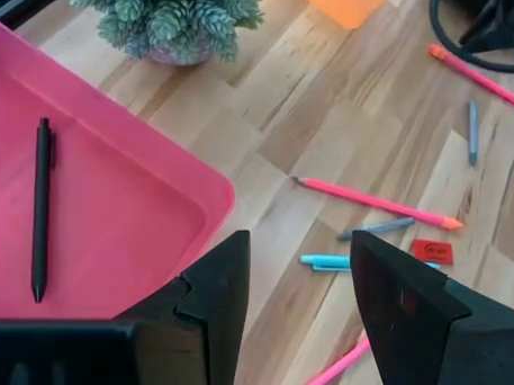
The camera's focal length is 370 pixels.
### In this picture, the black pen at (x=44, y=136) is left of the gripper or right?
Left.

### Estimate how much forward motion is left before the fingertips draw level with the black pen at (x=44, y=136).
Around 7.6 inches.

